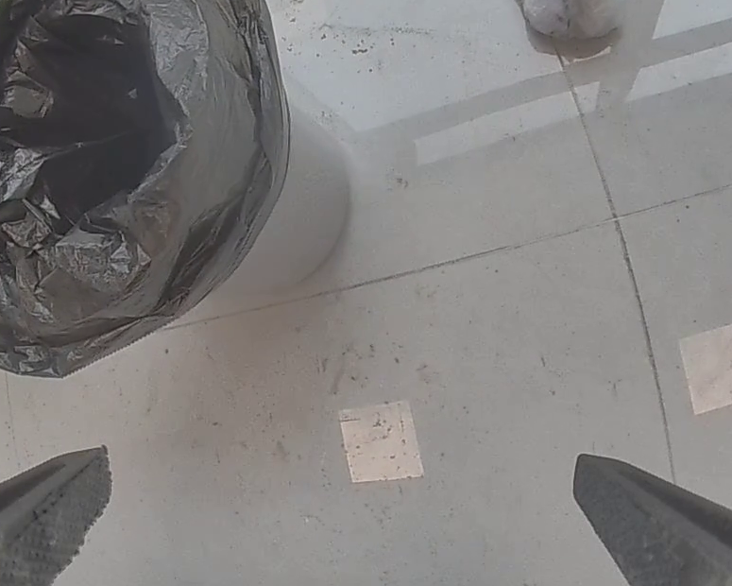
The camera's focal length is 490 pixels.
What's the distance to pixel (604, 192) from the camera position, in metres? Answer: approx. 0.371 m
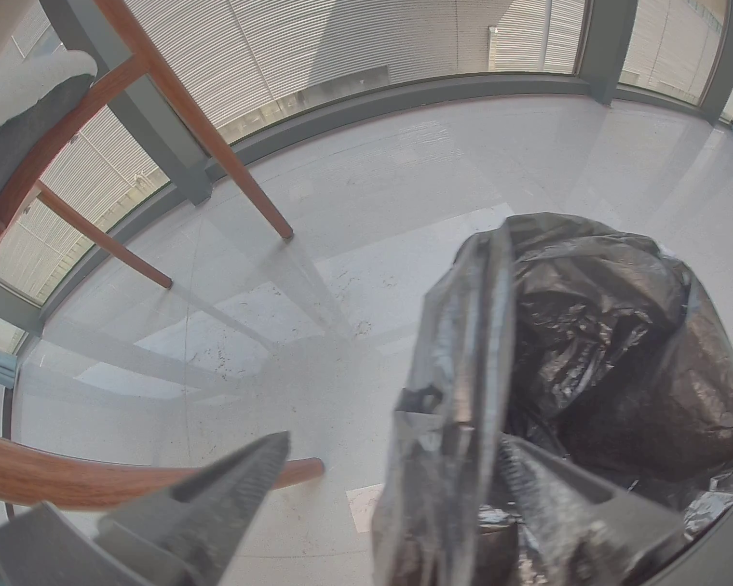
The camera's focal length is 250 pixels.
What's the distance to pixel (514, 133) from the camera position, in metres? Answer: approx. 0.564 m
